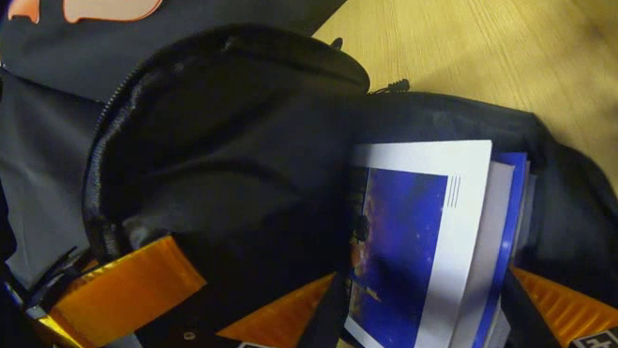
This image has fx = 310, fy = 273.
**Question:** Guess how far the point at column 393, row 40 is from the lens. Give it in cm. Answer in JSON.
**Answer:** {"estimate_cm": 35.8}

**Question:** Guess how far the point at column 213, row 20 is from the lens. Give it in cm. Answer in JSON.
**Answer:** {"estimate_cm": 56.9}

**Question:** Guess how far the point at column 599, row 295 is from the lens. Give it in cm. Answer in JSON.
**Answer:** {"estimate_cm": 9.3}

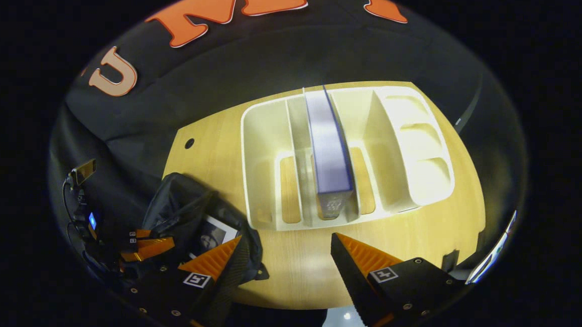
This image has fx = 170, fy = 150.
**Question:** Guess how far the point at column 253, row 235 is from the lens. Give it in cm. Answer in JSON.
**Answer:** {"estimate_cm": 32.7}

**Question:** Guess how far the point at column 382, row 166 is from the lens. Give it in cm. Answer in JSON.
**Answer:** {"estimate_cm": 29.0}

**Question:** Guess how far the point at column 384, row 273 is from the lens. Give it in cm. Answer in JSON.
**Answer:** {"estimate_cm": 5.9}

